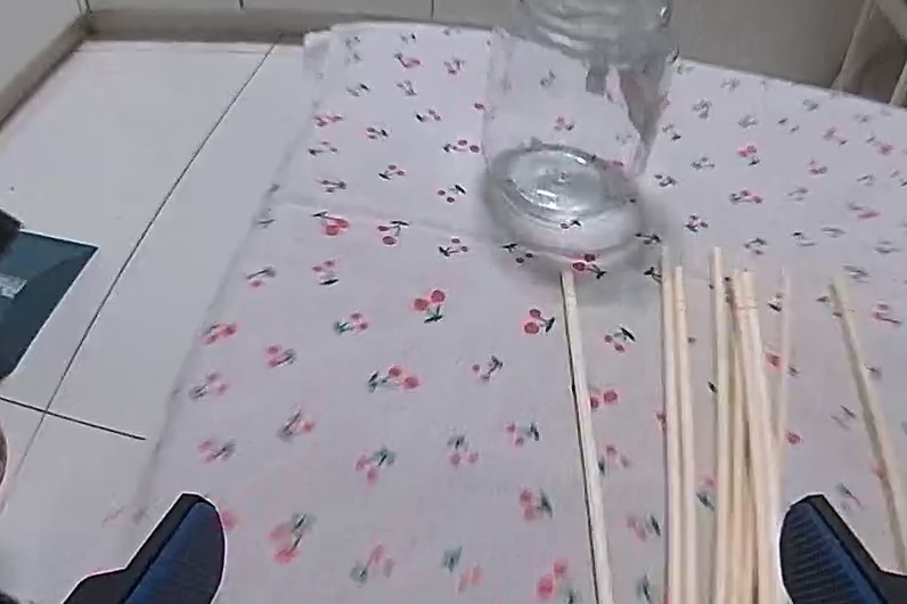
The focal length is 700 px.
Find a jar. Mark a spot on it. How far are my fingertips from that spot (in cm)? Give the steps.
Where the fingertips would meet: pixel (495, 488), depth ≈ 13.1 cm
Jar: pixel (580, 60), depth ≈ 27.1 cm
Ahead = object depth − fingertip depth = 27.1 − 13.1 = 14.0 cm
Right of the fingertips ≈ 3.4 cm
Down from the fingertips ≈ -13.4 cm
Straight-line distance = √(ahead² + right² + down²) = √(14.0² + 3.4² + (-13.4)²) = 19.7 cm
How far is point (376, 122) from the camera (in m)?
0.385
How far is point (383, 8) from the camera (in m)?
1.180
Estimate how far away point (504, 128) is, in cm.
32.4
